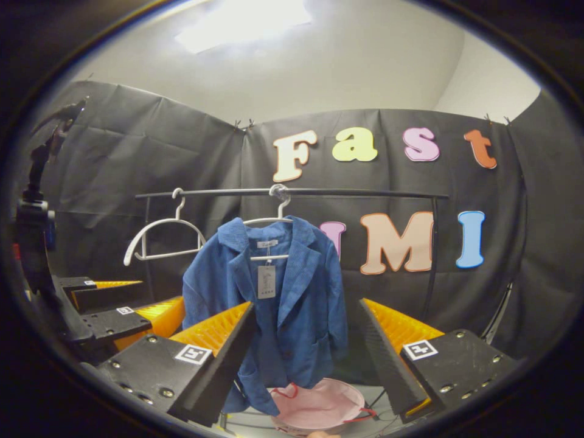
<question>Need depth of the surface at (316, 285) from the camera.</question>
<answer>~20.3 in</answer>
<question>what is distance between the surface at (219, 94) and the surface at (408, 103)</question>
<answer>~77.5 in</answer>
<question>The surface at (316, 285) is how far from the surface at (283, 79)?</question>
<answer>~86.7 in</answer>
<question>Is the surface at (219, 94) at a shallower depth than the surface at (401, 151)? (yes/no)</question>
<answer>no</answer>
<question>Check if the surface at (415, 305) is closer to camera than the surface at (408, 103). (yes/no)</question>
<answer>yes</answer>
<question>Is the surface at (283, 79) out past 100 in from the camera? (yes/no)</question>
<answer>no</answer>
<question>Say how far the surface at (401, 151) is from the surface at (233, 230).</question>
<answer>~37.9 in</answer>
